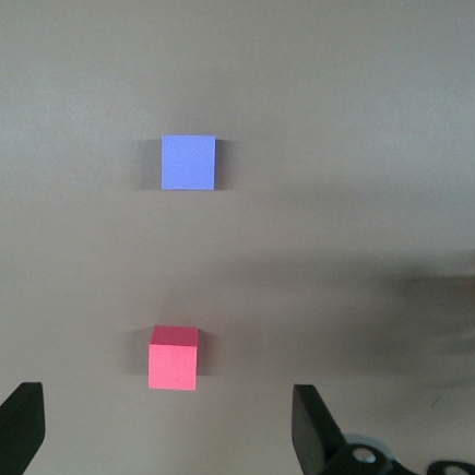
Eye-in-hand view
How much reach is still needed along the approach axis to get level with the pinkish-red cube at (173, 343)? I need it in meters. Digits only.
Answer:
0.371
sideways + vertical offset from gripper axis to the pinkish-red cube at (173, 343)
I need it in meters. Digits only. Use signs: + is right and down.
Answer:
-0.018, 0.091
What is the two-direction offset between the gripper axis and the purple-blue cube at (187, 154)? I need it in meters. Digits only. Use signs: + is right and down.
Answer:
0.001, -0.141
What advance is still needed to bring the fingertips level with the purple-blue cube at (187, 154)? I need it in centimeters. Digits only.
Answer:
32.9
